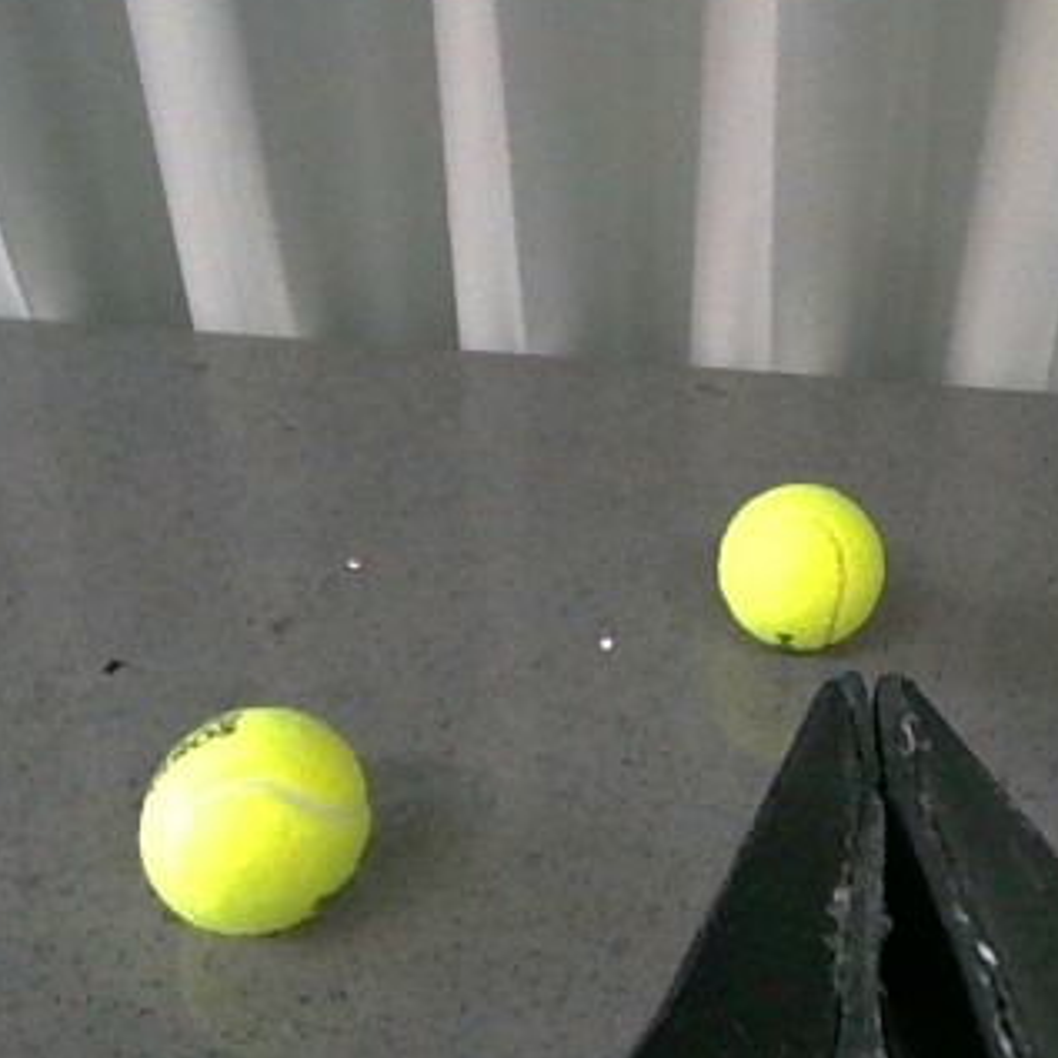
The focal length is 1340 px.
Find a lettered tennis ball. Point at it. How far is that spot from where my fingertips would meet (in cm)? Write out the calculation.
Where the fingertips would meet: pixel (842, 731), depth ≈ 10.2 cm
Lettered tennis ball: pixel (255, 812), depth ≈ 38.9 cm
Forward = object depth - fingertip depth = 38.9 - 10.2 = 28.7 cm
Right of the fingertips ≈ -14.7 cm
Down from the fingertips ≈ 8.5 cm
Total distance = √(forward² + right² + down²) = √(28.7² + (-14.7)² + 8.5²) = 33.3 cm
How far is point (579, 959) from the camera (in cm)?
41.4
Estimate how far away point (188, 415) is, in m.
0.698
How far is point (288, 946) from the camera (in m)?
0.413
